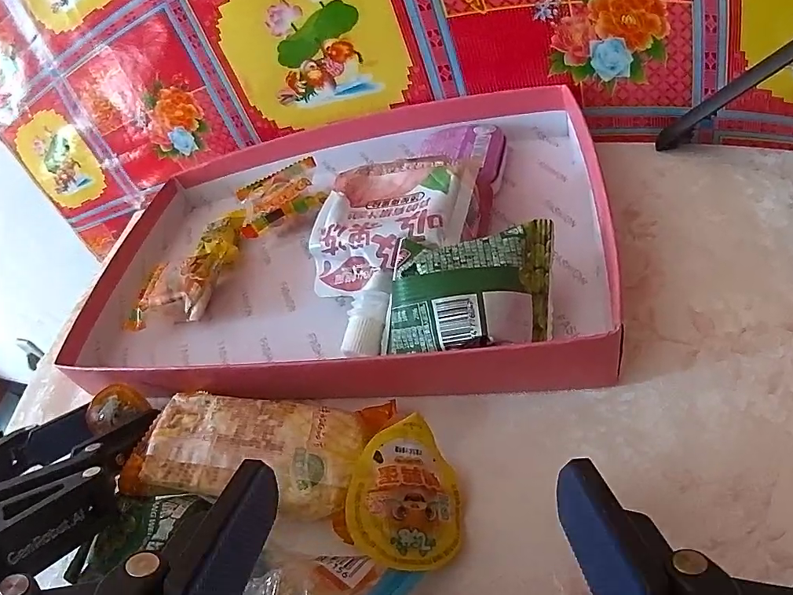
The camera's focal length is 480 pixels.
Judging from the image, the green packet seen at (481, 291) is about 5.5 centimetres long.
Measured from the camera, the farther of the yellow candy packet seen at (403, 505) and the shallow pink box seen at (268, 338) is the shallow pink box.
